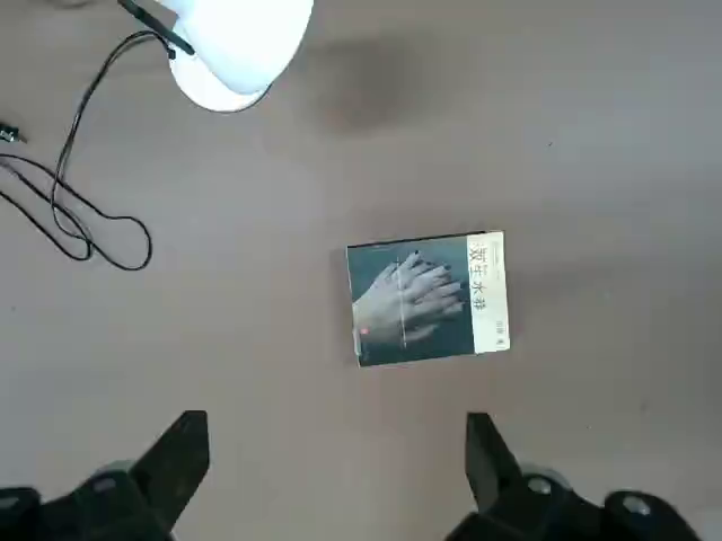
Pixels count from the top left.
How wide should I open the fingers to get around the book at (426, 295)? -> 21 cm
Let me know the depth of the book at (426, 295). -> 59 cm
